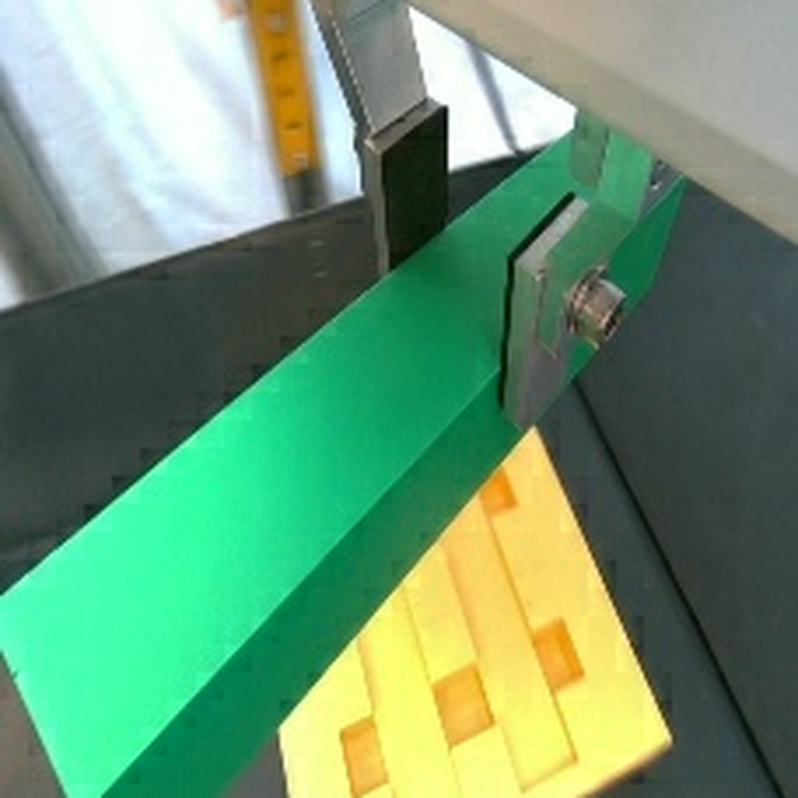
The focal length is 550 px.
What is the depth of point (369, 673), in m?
0.364
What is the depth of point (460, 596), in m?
0.388
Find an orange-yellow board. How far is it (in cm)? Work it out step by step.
Pixel: (498, 687)
Edges: (287, 773), (605, 589)
Size in pixels = √((605 - 287)² + (773 - 589)²) = 367 px
Physical size ≈ 22.6 cm
Distance = focal length × physical size / size in pixels = 550 × 22.6 / 367 = 33.9 cm
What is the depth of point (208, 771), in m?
0.111
